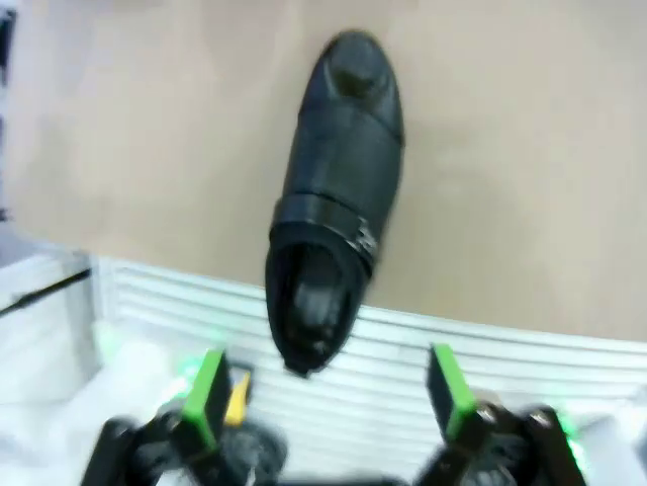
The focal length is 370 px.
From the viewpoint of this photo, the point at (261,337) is 539 millimetres away.
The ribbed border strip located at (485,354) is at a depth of 481 millimetres.
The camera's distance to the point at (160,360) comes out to 547 millimetres.
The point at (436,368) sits 124 millimetres from the camera.
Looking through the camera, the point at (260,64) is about 299 millimetres away.
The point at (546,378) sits 473 millimetres from the camera.
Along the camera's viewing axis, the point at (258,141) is 320 millimetres out.
